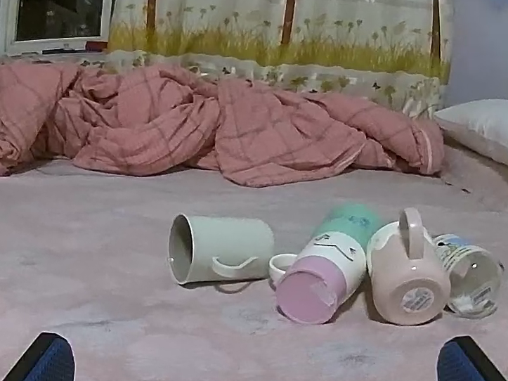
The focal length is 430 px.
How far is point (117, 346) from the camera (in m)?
0.354
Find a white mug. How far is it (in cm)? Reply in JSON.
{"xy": [221, 249], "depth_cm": 48.6}
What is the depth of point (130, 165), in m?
1.054
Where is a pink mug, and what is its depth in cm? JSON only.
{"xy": [407, 281], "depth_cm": 41.1}
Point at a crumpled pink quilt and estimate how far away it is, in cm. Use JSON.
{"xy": [171, 126], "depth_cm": 111.8}
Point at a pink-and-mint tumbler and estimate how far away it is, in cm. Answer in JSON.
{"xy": [325, 274], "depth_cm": 42.5}
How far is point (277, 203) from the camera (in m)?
0.898
